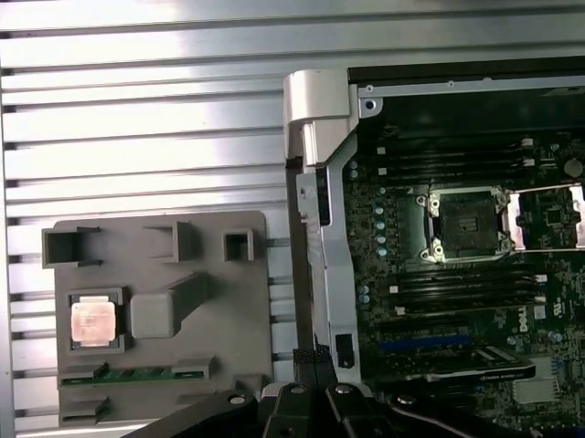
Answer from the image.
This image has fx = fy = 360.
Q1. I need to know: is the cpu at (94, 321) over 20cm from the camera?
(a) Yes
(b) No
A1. a

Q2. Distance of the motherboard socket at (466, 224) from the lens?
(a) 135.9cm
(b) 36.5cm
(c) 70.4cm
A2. b

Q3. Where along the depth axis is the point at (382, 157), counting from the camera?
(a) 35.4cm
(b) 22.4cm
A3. a

